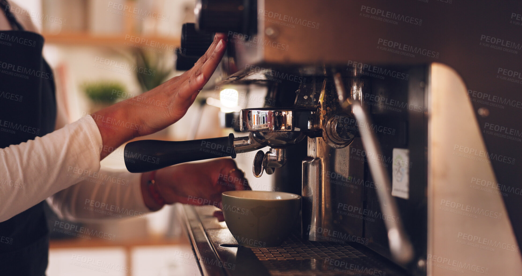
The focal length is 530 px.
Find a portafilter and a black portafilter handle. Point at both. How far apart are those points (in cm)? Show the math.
Portafilter: at (230, 145), depth ≈ 50.1 cm
Black portafilter handle: at (175, 152), depth ≈ 49.5 cm
Difference in the image plane ≈ 5.2 cm
Depth difference = 50.1 - 49.5 = 0.6 cm
Distance = √(difference in the image plane² + depth difference²) = √(5.2² + 0.6²) = 5.2 cm
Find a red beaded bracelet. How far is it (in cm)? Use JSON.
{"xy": [154, 190], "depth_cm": 74.0}
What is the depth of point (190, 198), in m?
0.672
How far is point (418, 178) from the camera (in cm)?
44.2
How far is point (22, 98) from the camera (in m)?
0.673
